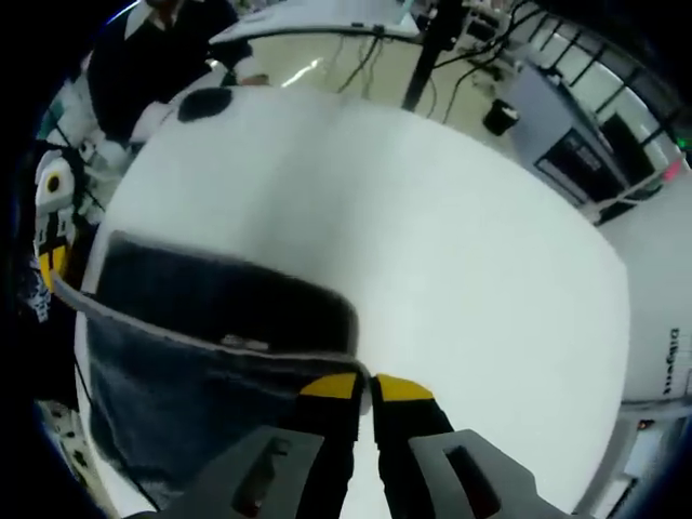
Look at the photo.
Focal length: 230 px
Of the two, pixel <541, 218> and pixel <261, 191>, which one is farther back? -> pixel <541, 218>
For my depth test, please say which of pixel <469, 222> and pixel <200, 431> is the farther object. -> pixel <469, 222>
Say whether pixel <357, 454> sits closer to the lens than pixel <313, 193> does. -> yes
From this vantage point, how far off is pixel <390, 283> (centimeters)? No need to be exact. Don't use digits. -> twenty centimetres
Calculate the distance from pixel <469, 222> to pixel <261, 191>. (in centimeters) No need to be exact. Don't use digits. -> twenty-three centimetres
